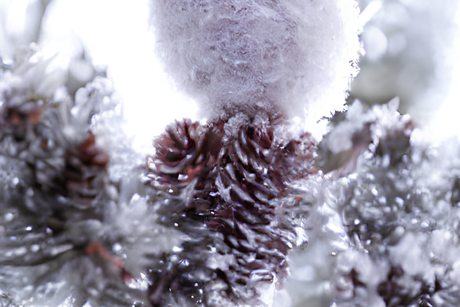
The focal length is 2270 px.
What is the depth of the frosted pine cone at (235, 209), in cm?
92.9
